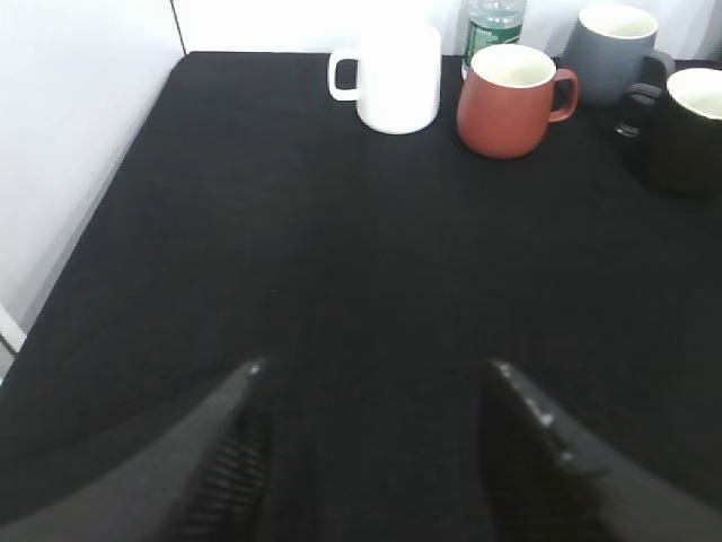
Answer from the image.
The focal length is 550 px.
The estimated depth of the spot at pixel (261, 264) from the camera is 450 millimeters.
From the spot at pixel (606, 234) to the spot at pixel (43, 267) it is 495 millimeters.
The 3D distance between the spot at pixel (412, 353) and the spot at pixel (478, 312) comes to 64 millimeters.
The spot at pixel (412, 353) lies at roughly 393 millimeters from the camera.
Subtracting the depth of the spot at pixel (478, 312) from that of the spot at pixel (392, 107) gives 137 millimeters.
Depth-wise, of the spot at pixel (606, 234) and the spot at pixel (175, 363), the nearer is the spot at pixel (175, 363).
The estimated depth of the spot at pixel (43, 267) from the camera is 504 millimeters.
